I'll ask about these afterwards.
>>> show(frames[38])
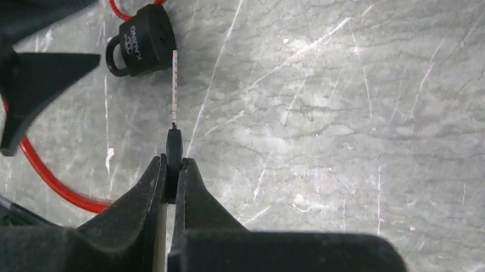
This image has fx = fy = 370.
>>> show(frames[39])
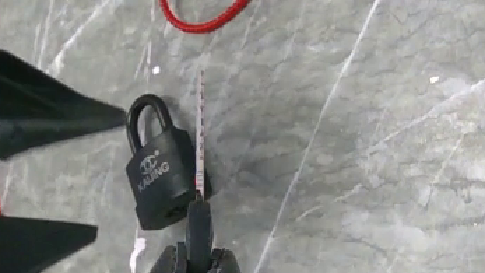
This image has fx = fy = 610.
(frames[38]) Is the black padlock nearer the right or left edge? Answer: Left.
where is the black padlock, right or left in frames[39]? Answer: Left.
